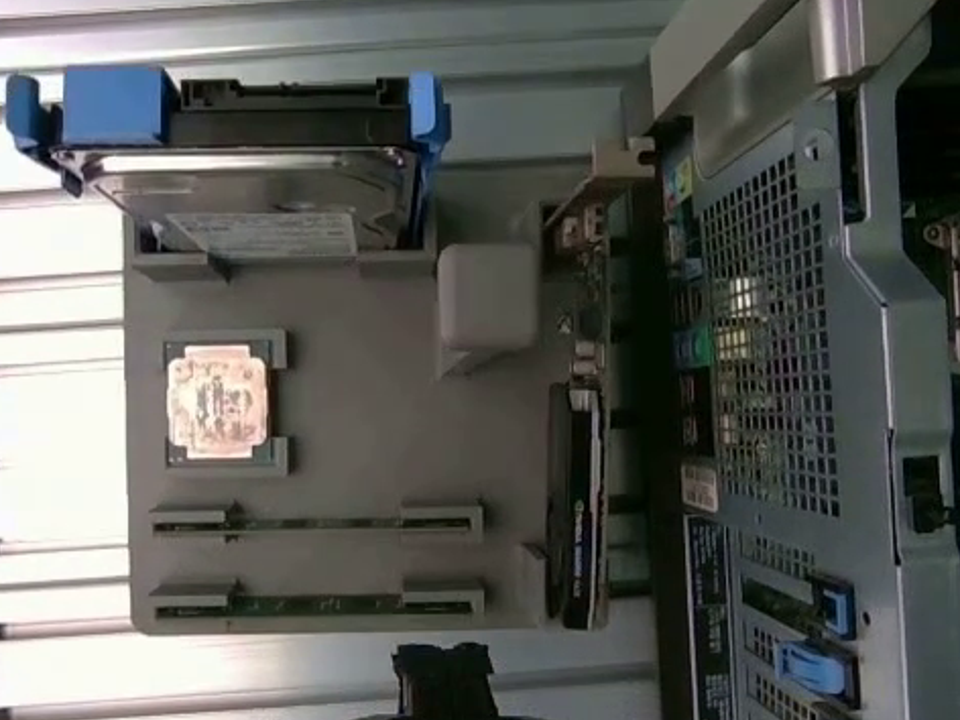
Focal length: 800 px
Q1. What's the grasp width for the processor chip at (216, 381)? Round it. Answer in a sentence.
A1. Width-wise, the processor chip at (216, 381) comes in at 0.04 m.

